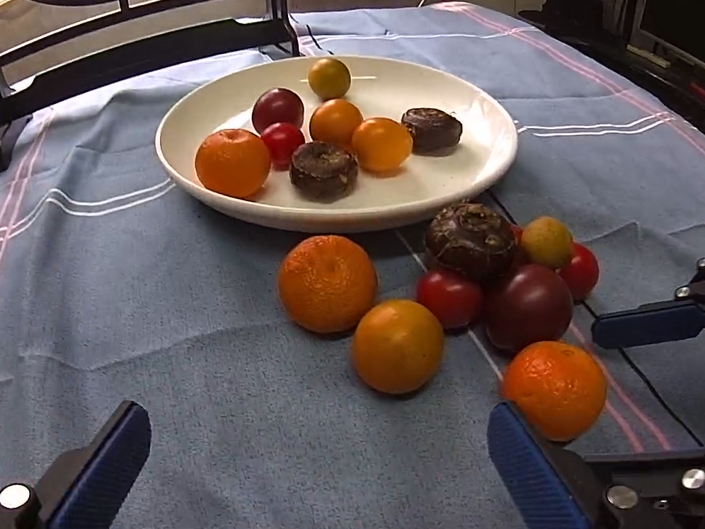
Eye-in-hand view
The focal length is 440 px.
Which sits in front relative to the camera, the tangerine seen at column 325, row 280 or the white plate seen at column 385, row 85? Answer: The tangerine.
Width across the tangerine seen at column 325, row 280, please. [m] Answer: About 0.043 m.
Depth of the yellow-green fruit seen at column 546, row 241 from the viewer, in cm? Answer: About 17.6 cm.
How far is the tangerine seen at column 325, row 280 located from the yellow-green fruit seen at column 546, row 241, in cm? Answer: About 10.1 cm.
